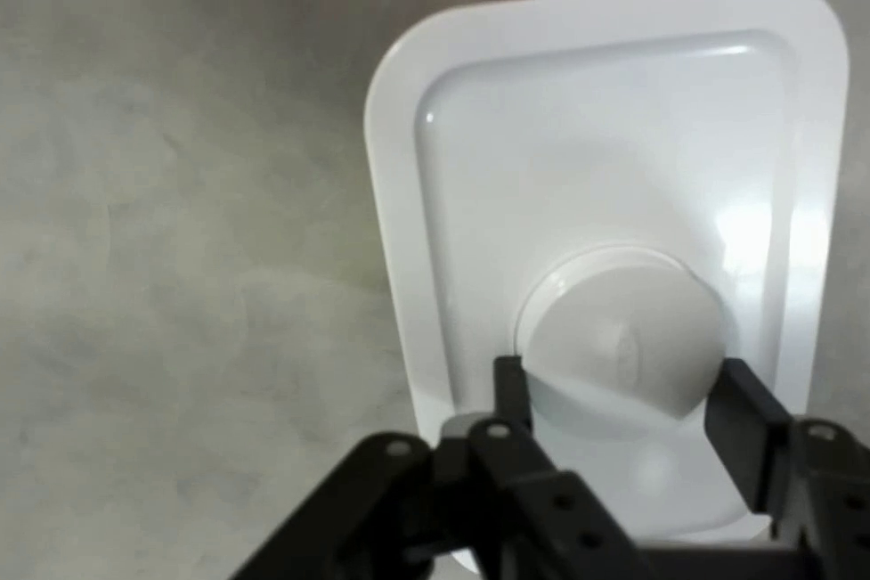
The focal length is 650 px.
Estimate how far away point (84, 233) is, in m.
0.302
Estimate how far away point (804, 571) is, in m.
0.091
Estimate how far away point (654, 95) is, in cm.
15.0
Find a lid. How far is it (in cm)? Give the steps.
Location: (605, 134)
Opposite edges: (389, 269), (825, 269)
Apparent size = 825 - 389 = 436 px
Actual size ≈ 11.1 cm
Depth = focal length × actual size / apparent size = 650 × 11.1 / 436 = 16.5 cm
